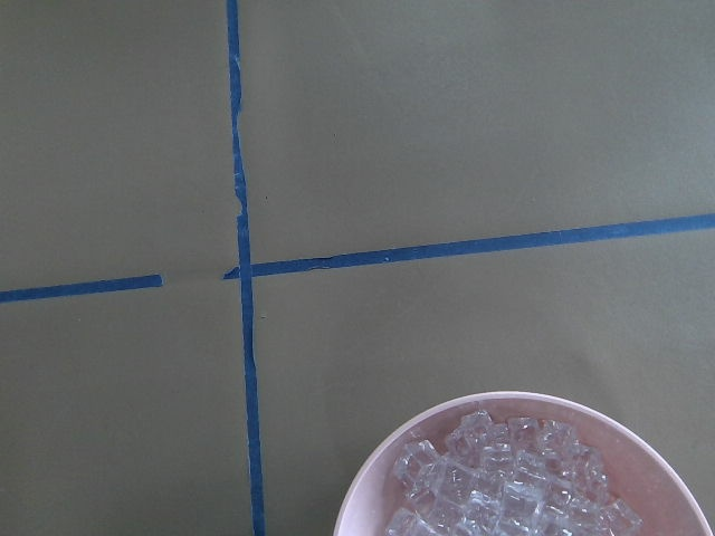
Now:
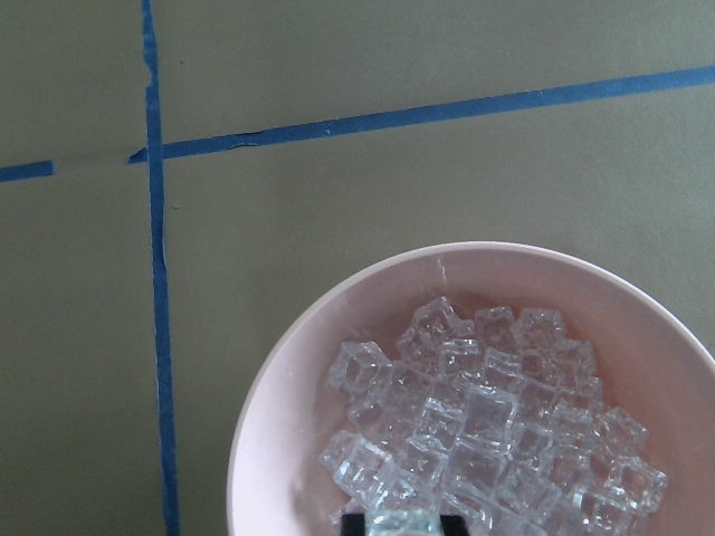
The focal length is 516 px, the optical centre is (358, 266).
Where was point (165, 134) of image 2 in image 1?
[254, 256]
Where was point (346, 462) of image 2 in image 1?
out of view
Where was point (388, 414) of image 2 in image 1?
[440, 501]
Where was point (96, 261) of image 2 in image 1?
[198, 359]
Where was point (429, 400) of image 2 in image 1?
[473, 492]
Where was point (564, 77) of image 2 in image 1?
[579, 221]
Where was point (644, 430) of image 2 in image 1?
[640, 521]
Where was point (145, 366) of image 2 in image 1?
[239, 446]
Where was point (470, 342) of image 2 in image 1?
[505, 446]
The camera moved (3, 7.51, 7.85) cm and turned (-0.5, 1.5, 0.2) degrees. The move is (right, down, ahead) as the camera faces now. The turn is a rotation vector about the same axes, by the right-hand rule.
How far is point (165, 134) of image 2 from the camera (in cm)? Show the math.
Same point in image 1: (254, 256)
Lens distortion: small
With the camera's turn undone = (254, 256) rotated by (0.5, -1.5, -0.2) degrees = (240, 252)
Shift in y = 252 - 134 = 118 px
Pixels from centre = 252 - 266 = -14 px
Depth = (focal length * move down - pixels from centre * move ahead) / shift = (516 * 7.51 - (-14) * 7.85) / 118 = (3875.16 - (-109.9)) / 118 = 3985.06 / 118 = 33.8 cm
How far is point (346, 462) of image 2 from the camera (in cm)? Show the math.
Same point in image 1: out of view, so can't triangulate
Estimated depth: about 25.7 cm
